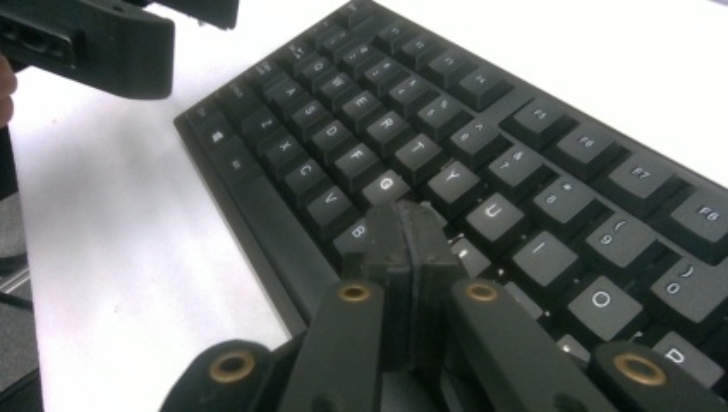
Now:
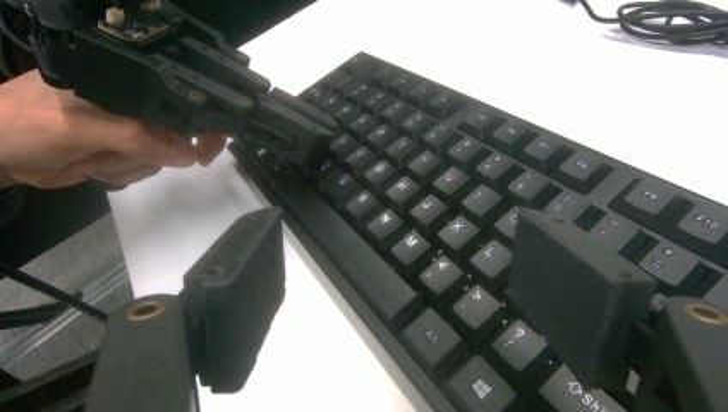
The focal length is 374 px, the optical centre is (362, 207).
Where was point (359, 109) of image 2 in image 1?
[357, 82]
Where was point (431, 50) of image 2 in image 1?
[454, 0]
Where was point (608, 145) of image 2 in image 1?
[718, 166]
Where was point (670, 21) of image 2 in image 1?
out of view
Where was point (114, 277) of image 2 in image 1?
hidden
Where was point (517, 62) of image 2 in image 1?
[575, 26]
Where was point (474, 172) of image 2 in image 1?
[530, 205]
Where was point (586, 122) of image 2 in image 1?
[680, 127]
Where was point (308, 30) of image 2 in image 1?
out of view
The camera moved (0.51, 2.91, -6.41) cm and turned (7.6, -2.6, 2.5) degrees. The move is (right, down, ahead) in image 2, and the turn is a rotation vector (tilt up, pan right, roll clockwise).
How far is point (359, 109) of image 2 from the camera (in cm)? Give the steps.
Same point in image 1: (357, 82)
Lens distortion: small
With the camera's turn undone = (357, 82) rotated by (-7.6, 2.6, -2.5) degrees = (370, 135)
Shift in y = 135 − 109 = 26 px
Pixels from centre = 135 − 207 = -72 px
Depth = (focal length × move down − pixels from centre × move ahead) ÷ shift = (374 × 2.91 − (-72) × (-6.41)) ÷ 26 = (1088.34 − 461.52) ÷ 26 = 626.82 ÷ 26 = 24.1 cm
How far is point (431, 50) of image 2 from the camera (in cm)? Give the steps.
Same point in image 1: (454, 0)
Lens distortion: small
With the camera's turn undone = (454, 0) rotated by (-7.6, 2.6, -2.5) degrees = (458, 55)
Shift in x = 458 − 431 = 27 px
Pixels from centre = 458 − 362 = 96 px
Depth = (focal length × move right − pixels from centre × move ahead) ÷ shift = (374 × 0.51 − 96 × (-6.41)) ÷ 27 = (190.74 − (-615.36)) ÷ 27 = 806.1 ÷ 27 = 29.9 cm
